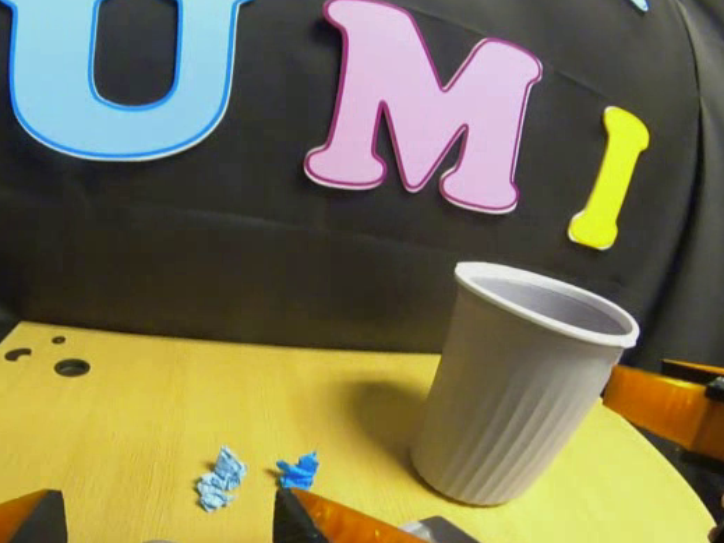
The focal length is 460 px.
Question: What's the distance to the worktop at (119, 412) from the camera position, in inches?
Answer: 18 inches

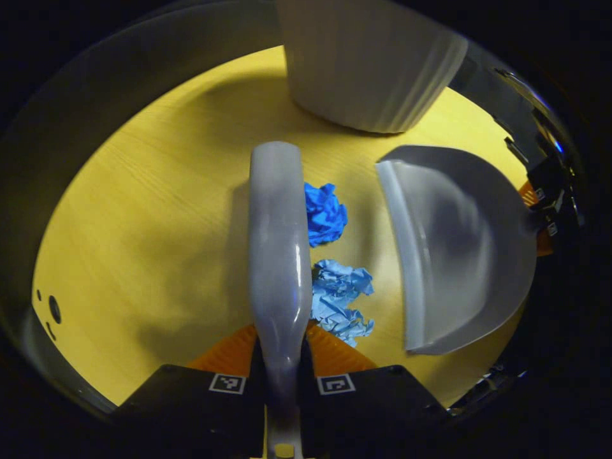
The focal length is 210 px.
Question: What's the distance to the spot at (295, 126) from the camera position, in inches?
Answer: 8 inches

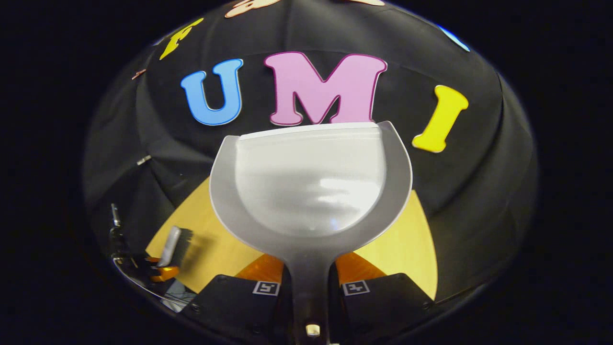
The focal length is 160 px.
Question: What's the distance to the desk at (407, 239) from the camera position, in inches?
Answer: 15 inches

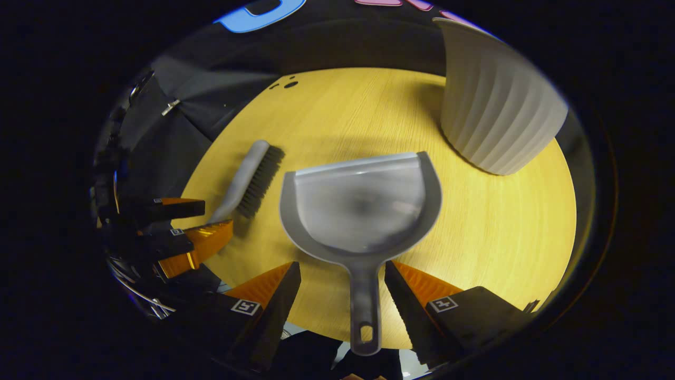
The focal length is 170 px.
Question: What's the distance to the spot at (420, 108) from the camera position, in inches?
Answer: 9 inches

